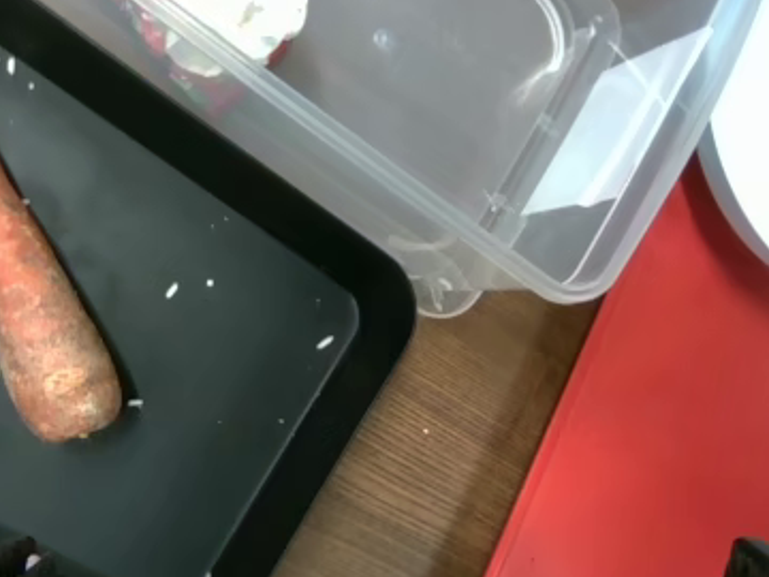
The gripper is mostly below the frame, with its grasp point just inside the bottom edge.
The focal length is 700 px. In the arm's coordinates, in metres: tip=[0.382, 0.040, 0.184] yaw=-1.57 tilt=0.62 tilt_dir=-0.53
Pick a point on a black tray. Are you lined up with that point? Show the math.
Black tray: at (240, 475)
Going straight down, the gripper lands at: (219, 441)
Error right in the image ≈ 0.009 m
Error up in the image ≈ -0.014 m
Image right, in the arm's axes = (cos(yaw), sin(yaw)) = (cos(-1.57), sin(-1.57)) = (0.001, -1.000)
Image up, in the arm's axes = (-sin(yaw), cos(yaw)) = (1.000, 0.001)
Move = error right · image right + error up · image up = 0.009 · (0.001, -1.000) + (-0.014) · (1.000, 0.001) = (-0.014, -0.009) m
Target = tip + move = (0.382, 0.040) + (-0.014, -0.009) = (0.368, 0.031) m
Length of the move = √((-0.014)² + (-0.009)²) = 0.017 m
Lined up (within 0.02 m)? 0.017 < 0.02, so yes
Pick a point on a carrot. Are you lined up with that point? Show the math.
Carrot: at (16, 293)
Going straight down, the gripper lands at: (219, 441)
Error right in the image ≈ -0.071 m
Error up in the image ≈ 0.052 m
Image right, in the arm's axes = (cos(yaw), sin(yaw)) = (cos(-1.57), sin(-1.57)) = (0.001, -1.000)
Image up, in the arm's axes = (-sin(yaw), cos(yaw)) = (1.000, 0.001)
Move = error right · image right + error up · image up = -0.071 · (0.001, -1.000) + 0.052 · (1.000, 0.001) = (0.052, 0.071) m
Target = tip + move = (0.382, 0.040) + (0.052, 0.071) = (0.434, 0.111) m
Length of the move = √(0.052² + 0.071²) = 0.088 m
Lined up (within 0.02 m)? 0.088 ≥ 0.02, so no
